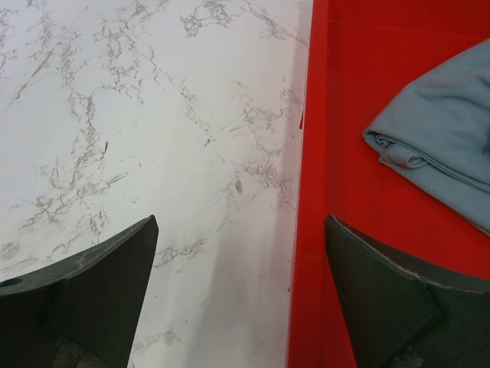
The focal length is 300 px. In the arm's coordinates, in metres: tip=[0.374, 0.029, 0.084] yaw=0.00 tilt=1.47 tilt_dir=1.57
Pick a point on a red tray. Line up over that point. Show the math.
Red tray: pixel (373, 45)
Going straight down, the gripper lands at: (237, 275)
Gap right in the image ≈ 0.161 m
Gap up in the image ≈ 0.270 m
Image right, in the arm's axes = (cos(yaw), sin(yaw)) = (cos(0.00), sin(0.00)) = (1.000, 0.000)
Image up, in the arm's axes = (-sin(yaw), cos(yaw)) = (0.000, 1.000)
Move = gap right × image right + gap up × image up = 0.161 × (1.000, 0.000) + 0.270 × (0.000, 1.000) = (0.161, 0.270) m
Goal = tip + move = (0.374, 0.029) + (0.161, 0.270) = (0.535, 0.299) m
Distance to move = √(0.161² + 0.270²) = 0.314 m
Lined up to begin with (within 0.02 m)? 0.314 ≥ 0.02, so no
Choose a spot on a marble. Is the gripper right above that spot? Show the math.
Marble: pixel (158, 107)
Going straight down, the gripper lands at: (237, 275)
Gap right in the image ≈ -0.079 m
Gap up in the image ≈ 0.164 m
Image right, in the arm's axes = (cos(yaw), sin(yaw)) = (cos(0.00), sin(0.00)) = (1.000, 0.000)
Image up, in the arm's axes = (-sin(yaw), cos(yaw)) = (0.000, 1.000)
Move = gap right × image right + gap up × image up = -0.079 × (1.000, 0.000) + 0.164 × (0.000, 1.000) = (-0.079, 0.164) m
Goal = tip + move = (0.374, 0.029) + (-0.079, 0.164) = (0.295, 0.193) m
Distance to move = √((-0.079)² + 0.164²) = 0.182 m
Lined up (within 0.02 m)? 0.182 ≥ 0.02, so no
